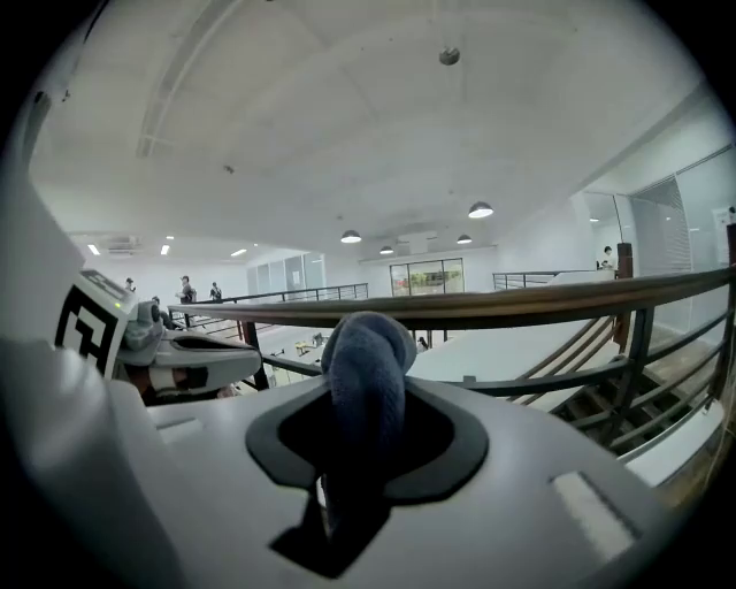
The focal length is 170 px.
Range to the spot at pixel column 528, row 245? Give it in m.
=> 3.431 m.
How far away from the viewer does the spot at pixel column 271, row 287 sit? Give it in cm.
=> 705.5 cm.
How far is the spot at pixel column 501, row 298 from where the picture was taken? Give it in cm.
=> 30.6 cm.
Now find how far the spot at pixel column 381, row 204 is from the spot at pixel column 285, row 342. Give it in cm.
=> 461.1 cm.
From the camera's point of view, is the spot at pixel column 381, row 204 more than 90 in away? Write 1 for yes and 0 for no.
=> 1
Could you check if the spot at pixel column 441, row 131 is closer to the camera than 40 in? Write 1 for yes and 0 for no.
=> 0
